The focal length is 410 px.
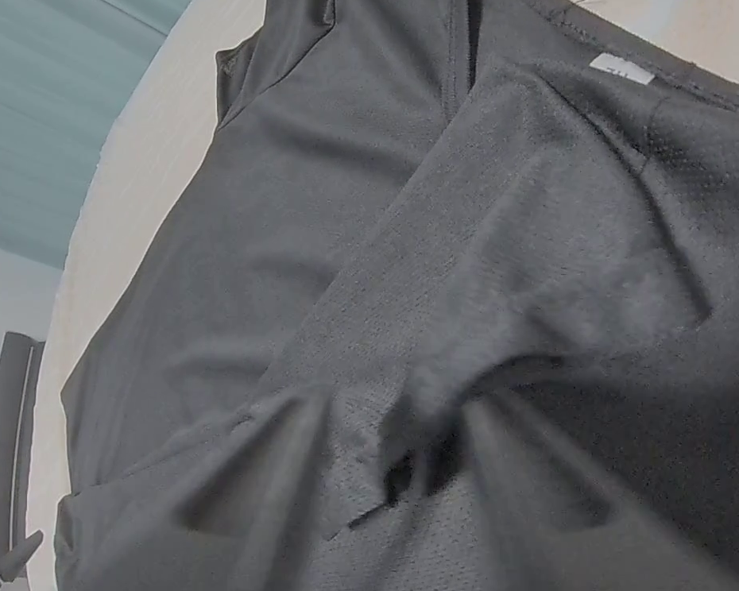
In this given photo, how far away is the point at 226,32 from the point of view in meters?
0.438

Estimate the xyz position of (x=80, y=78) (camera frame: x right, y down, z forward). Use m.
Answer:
(-1.237, -0.821, 1.343)

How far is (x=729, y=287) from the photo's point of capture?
6.9cm

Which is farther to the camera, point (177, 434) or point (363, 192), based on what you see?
point (177, 434)

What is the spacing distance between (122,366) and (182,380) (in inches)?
5.47

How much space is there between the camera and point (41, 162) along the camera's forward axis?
160.8 centimetres

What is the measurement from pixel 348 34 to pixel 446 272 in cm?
17.1

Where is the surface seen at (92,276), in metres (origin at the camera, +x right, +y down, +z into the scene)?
(-0.452, -0.007, 0.612)

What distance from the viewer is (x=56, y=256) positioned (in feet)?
6.948

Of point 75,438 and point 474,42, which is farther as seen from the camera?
point 75,438

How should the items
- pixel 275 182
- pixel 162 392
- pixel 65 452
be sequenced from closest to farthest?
1. pixel 275 182
2. pixel 162 392
3. pixel 65 452

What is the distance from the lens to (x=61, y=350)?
679 millimetres

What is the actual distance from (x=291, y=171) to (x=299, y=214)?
30 mm

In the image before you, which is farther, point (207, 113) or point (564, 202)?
point (207, 113)

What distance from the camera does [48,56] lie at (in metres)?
1.218

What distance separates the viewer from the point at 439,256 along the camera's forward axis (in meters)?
0.116

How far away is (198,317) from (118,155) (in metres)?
0.862

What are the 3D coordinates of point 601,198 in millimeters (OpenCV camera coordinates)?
(56, -21, 89)

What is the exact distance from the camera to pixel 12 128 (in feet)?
4.630

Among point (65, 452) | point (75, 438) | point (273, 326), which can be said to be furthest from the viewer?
point (65, 452)

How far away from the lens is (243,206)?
0.242 m

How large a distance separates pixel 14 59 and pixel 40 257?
1260mm

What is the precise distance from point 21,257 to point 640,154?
2.852 m
